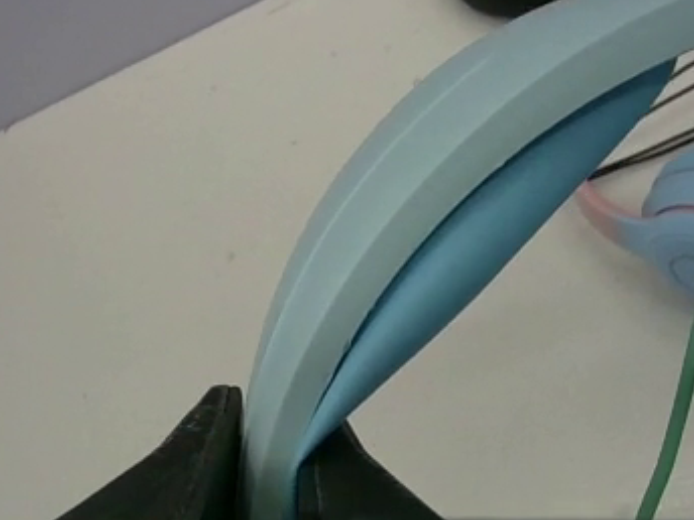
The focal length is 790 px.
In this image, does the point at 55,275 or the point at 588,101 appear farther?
the point at 55,275

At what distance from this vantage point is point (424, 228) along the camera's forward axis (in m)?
0.10

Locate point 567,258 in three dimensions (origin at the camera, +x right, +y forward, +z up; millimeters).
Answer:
(126, 459, 0)

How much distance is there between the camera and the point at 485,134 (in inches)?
3.80

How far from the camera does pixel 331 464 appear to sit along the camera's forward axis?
0.10 meters

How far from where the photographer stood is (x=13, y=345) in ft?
1.95

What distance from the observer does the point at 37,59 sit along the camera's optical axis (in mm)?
678

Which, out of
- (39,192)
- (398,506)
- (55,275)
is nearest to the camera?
(398,506)

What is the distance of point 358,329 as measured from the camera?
0.334ft

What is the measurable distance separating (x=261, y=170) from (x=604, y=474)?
320 millimetres

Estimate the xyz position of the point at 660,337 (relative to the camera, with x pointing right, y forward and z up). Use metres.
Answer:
(0.163, 0.419, -0.041)

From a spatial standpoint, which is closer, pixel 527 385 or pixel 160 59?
pixel 527 385

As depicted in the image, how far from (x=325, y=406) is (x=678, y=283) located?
0.34 meters

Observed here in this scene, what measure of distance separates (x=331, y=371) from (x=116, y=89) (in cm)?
64.7

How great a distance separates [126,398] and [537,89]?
481 mm

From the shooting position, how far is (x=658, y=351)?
0.42m

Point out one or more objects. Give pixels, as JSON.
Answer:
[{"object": "band", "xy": [271, 428]}]

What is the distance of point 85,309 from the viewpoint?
58.4 centimetres
